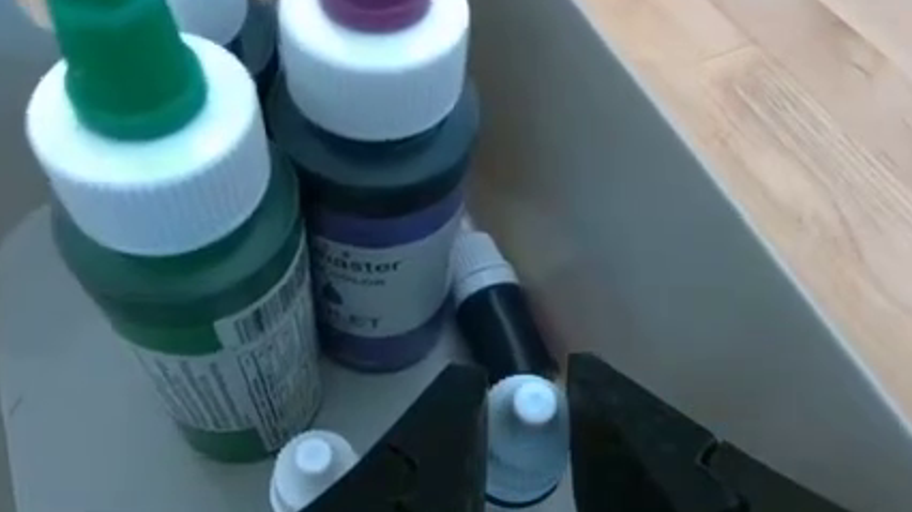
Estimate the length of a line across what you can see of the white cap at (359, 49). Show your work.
Actual span ≈ 2.8 cm
Endpoints: (279, 49), (465, 49)
Span in pixels = 465 - 279 = 186 px
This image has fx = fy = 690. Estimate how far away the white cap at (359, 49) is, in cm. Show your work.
Depth = focal length * actual span / span in pixels = 690 * 2.8 / 186 = 10.4 cm
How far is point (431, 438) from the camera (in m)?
0.07
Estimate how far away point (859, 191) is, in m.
0.23
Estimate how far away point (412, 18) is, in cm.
10.0
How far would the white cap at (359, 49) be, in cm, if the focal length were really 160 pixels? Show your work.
Depth = focal length * actual span / span in pixels = 160 * 2.8 / 186 = 2.4 cm
